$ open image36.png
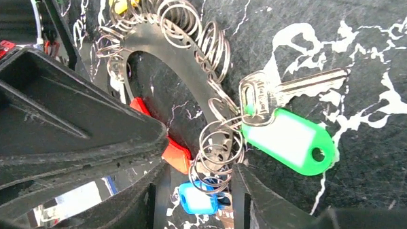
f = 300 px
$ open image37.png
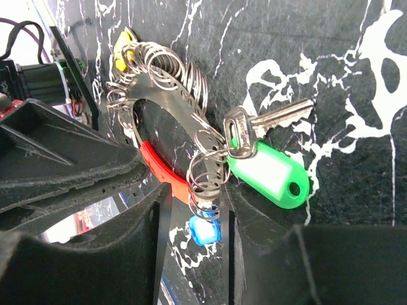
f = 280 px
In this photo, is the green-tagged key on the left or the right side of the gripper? right
